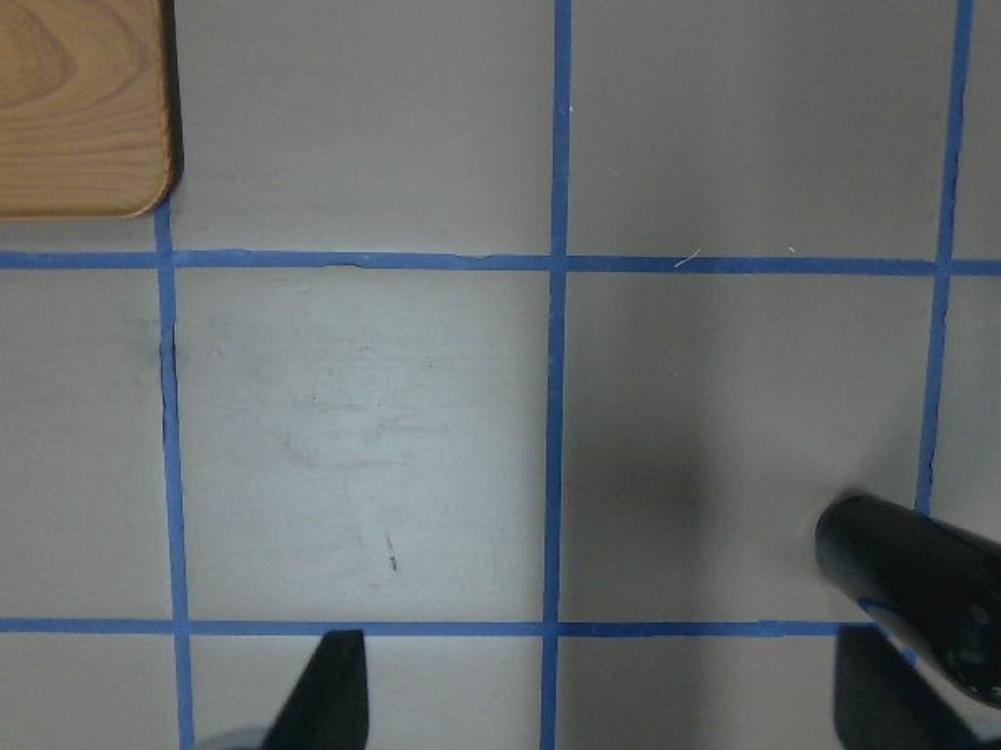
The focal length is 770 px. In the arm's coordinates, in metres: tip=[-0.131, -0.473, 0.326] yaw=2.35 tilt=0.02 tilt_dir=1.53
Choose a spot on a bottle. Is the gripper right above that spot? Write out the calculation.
Bottle: at (968, 599)
Going straight down, the gripper lands at: (549, 398)
Offset right in the image ≈ 0.185 m
Offset up in the image ≈ -0.069 m
Image right, in the arm's axes = (cos(yaw), sin(yaw)) = (cos(2.35), sin(2.35)) = (-0.703, 0.711)
Image up, in the arm's axes = (-sin(yaw), cos(yaw)) = (-0.711, -0.703)
Move = offset right × image right + offset up × image up = 0.185 × (-0.703, 0.711) + (-0.069) × (-0.711, -0.703) = (-0.081, 0.180) m
Goal = tip + move = (-0.131, -0.473) + (-0.081, 0.180) = (-0.212, -0.293) m
Distance to move = √((-0.081)² + 0.180²) = 0.197 m
Lined up (within 0.02 m)? 0.197 ≥ 0.02, so no
